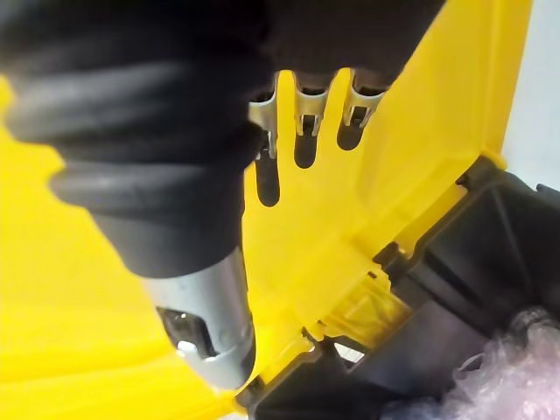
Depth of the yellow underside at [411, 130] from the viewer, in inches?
About 9.4 inches from the camera.
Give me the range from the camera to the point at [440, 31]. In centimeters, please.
Depth: 20.6 centimeters.
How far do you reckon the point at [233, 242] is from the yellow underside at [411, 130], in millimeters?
Looks like 236 millimeters.
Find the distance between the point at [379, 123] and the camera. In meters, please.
I'd say 0.214 meters.
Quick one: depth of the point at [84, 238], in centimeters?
Its depth is about 16.8 centimeters.
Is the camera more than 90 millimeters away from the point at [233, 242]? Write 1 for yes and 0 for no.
0
